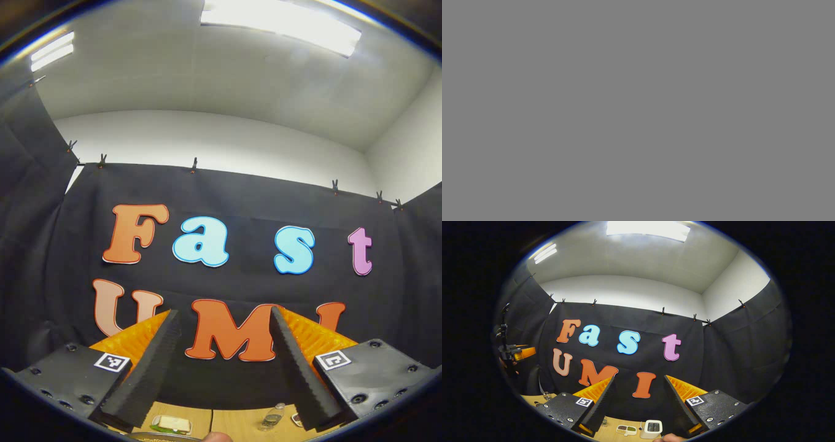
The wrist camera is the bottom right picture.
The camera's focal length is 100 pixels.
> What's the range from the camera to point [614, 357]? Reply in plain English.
Point [614, 357] is at a depth of 73.7 centimeters.
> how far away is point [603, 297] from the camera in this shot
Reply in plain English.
In camera coordinates, point [603, 297] has a depth of 192.0 centimeters.
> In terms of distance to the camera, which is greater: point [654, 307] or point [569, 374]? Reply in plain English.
Of point [654, 307] and point [569, 374], the camera is farther from point [654, 307].
